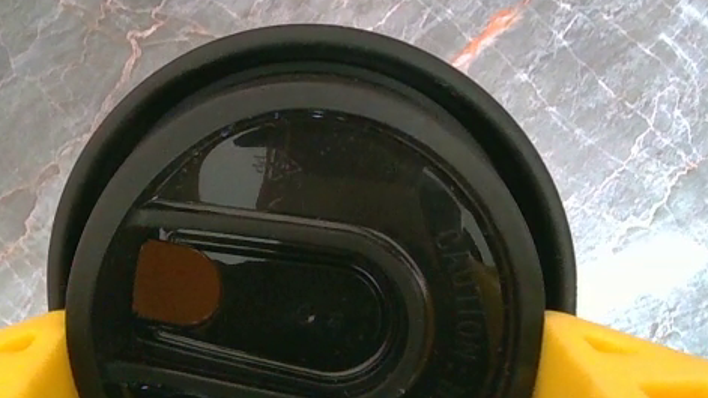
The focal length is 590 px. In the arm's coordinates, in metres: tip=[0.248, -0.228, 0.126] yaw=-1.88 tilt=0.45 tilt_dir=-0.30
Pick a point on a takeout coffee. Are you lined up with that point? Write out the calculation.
Takeout coffee: at (314, 274)
Where the gripper would land: (306, 344)
Gap right in the image: about 0.001 m
Gap up in the image: about 0.012 m
Image right, in the arm's axes = (cos(yaw), sin(yaw)) = (cos(-1.88), sin(-1.88)) = (-0.304, -0.953)
Image up, in the arm's axes = (-sin(yaw), cos(yaw)) = (0.953, -0.304)
Move = gap right * image right + gap up * image up = 0.001 * (-0.304, -0.953) + 0.012 * (0.953, -0.304) = (0.011, -0.005) m
Target = tip + move = (0.248, -0.228) + (0.011, -0.005) = (0.259, -0.233) m
Length of the move = sqrt(0.011^2 + (-0.005)^2) = 0.012 m
Lined up (within 0.02 m)? 0.012 < 0.02, so yes
